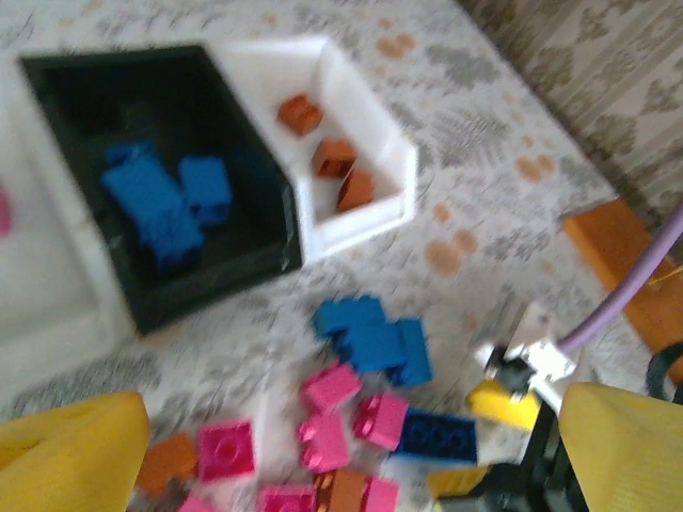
camera range to pixel (413, 146)	344 millimetres
pixel (430, 62) camera depth	563 millimetres
further back: pixel (50, 264) or pixel (346, 185)	Pixel (346, 185)
camera-nearest of pixel (440, 319) and pixel (275, 332)	Pixel (275, 332)
direct distance pixel (430, 62)–pixel (346, 185)	300 millimetres
estimated 3D distance, pixel (440, 319) to pixel (413, 146)	152 millimetres
Distance (pixel (275, 332), pixel (301, 445))	81 millimetres
pixel (301, 445) depth	278 millimetres
